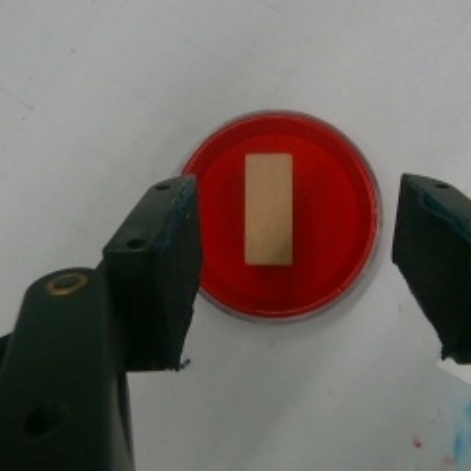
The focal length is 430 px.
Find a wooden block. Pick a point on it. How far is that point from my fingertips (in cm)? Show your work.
Where the fingertips would meet: at (295, 217), depth ~ 10.8 cm
Wooden block: at (269, 169), depth ~ 13.7 cm
Ahead = object depth - fingertip depth = 13.7 - 10.8 = 2.9 cm
Right of the fingertips ~ -0.7 cm
Down from the fingertips ~ -1.7 cm
Straight-line distance = sqrt(ahead**2 + right**2 + down**2) = sqrt(2.9**2 + (-0.7)**2 + (-1.7)**2) = 3.4 cm
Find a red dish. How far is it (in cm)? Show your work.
Position in the image: (275, 293)
Edges: (268, 112), (302, 315)
Apparent size = sqrt((302 - 268)**2 + (315 - 112)**2) = 206 px
Real size ~ 7.7 cm
Distance from the camera = focal length * real size / apparent size = 430 * 7.7 / 206 = 16.1 cm
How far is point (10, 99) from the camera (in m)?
0.180
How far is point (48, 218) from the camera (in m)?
0.177
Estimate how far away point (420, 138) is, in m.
0.172
